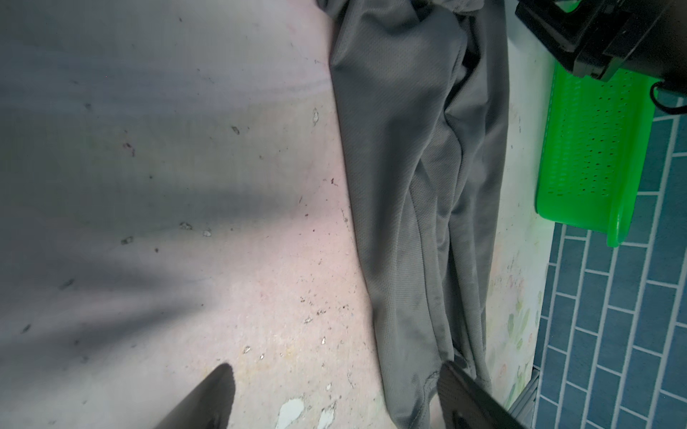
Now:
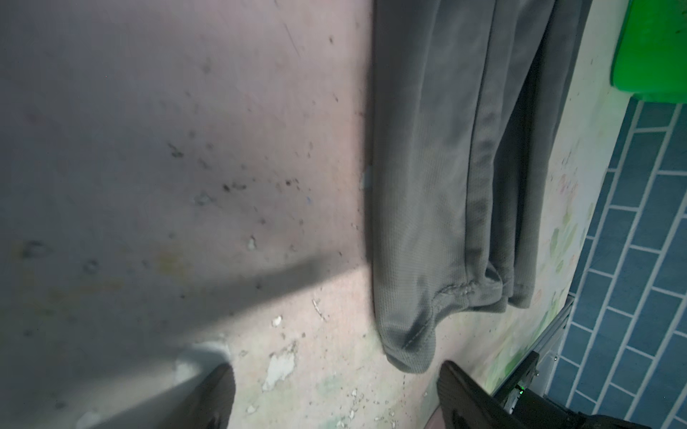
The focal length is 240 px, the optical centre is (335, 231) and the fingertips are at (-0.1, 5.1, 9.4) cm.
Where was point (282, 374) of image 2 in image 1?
[326, 424]
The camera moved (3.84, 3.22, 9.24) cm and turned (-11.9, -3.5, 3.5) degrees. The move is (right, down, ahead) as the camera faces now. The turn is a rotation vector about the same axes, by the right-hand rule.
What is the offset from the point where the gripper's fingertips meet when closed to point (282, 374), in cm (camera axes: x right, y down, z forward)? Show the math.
Same point in image 1: (326, 424)
Lens distortion: small
Corrected for the turn = (326, 424) rotated by (11.9, 3.5, -3.5) degrees = (350, 353)
Shift in x = 350 - 282 = 68 px
Pixels from centre = 350 - 335 = 15 px
Depth = (focal length * move right - pixels from centre * move ahead) / shift = (240 * 3.84 - 15 * 9.24) / 68 = (921.6 - 138.6) / 68 = 783 / 68 = 11.5 cm
Right of the camera ≈ -2.5 cm
Down from the camera ≈ 6.4 cm
Offset = (right, down, depth) - fingertips = (-2.5, 6.4, 11.5) - (-0.1, 5.1, 9.4) = (-2.4, 1.3, 2.1) cm
Between the fingers? no
